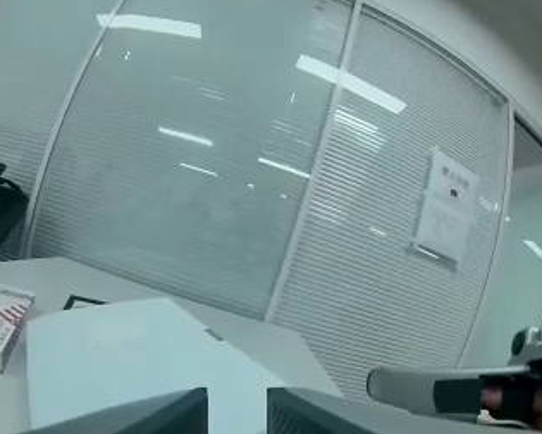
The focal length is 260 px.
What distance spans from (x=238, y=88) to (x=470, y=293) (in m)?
1.47

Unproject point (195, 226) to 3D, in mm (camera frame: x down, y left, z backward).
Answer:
(31, 285, -957)

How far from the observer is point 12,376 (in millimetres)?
197

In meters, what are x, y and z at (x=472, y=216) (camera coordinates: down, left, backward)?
(-0.039, -1.034, -1.206)

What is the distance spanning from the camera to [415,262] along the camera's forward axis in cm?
111.6

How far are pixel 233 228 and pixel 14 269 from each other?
74.8 centimetres

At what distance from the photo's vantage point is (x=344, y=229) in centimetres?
106.6

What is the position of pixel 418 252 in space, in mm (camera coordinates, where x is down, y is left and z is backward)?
(141, -677, -1124)

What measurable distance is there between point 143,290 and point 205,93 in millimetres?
810

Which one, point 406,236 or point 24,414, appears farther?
point 406,236

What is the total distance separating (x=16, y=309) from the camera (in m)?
0.30

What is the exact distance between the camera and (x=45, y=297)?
45.1cm

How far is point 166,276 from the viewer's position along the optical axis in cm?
91.7

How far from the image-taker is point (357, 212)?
1.08m

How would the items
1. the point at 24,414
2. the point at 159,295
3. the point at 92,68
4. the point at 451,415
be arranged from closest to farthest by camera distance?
the point at 451,415 → the point at 24,414 → the point at 159,295 → the point at 92,68

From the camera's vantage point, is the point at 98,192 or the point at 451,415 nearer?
the point at 451,415

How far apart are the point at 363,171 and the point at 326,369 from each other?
85.7 cm

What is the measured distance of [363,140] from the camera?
3.695 ft

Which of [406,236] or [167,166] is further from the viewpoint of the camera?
[406,236]

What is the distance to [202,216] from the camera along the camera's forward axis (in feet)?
3.17

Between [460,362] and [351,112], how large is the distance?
1.36 m

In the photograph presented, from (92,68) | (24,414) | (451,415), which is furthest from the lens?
(92,68)

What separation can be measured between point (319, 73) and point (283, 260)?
83.2cm
